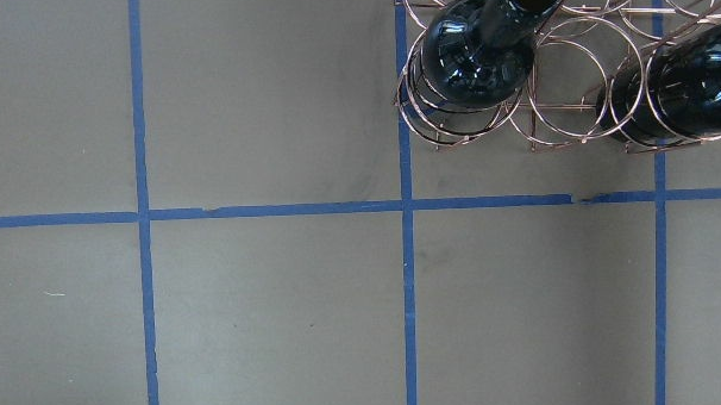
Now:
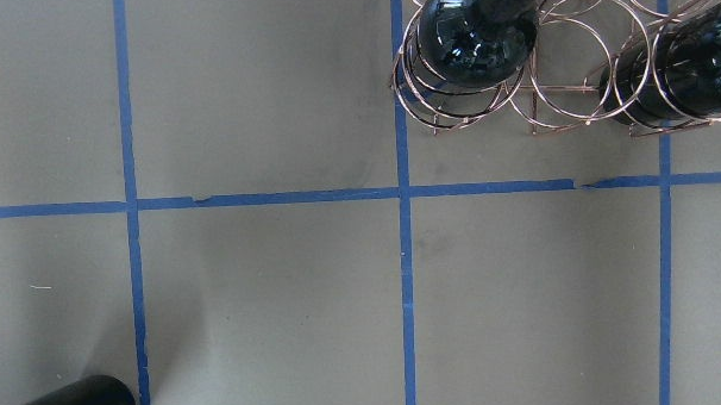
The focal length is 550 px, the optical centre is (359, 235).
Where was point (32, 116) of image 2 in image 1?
[49, 129]
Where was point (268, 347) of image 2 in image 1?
[273, 354]
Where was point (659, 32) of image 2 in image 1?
[653, 55]
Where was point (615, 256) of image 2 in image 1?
[612, 269]
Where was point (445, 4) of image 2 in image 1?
[447, 29]
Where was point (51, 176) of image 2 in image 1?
[66, 187]
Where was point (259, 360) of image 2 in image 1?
[265, 367]
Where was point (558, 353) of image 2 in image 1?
[556, 363]
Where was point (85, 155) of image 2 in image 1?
[99, 167]
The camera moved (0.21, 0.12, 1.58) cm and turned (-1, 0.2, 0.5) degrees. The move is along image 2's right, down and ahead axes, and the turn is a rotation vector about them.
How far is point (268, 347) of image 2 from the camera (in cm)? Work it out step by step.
In image 1: (273, 354)
Lens distortion: small
Without the rotation = (273, 354) rotated by (1, -0.2, -0.5) degrees = (272, 345)
Parallax in x = 272 - 268 = 4 px, too small to triangulate
Depth by eye ~ 50.3 cm
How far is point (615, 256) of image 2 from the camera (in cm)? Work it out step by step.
In image 1: (612, 269)
Lens distortion: small
Without the rotation = (612, 269) rotated by (1, -0.2, -0.5) degrees = (610, 257)
Parallax in x = 610 - 615 = -5 px, too small to triangulate
Depth by eye ~ 50.2 cm
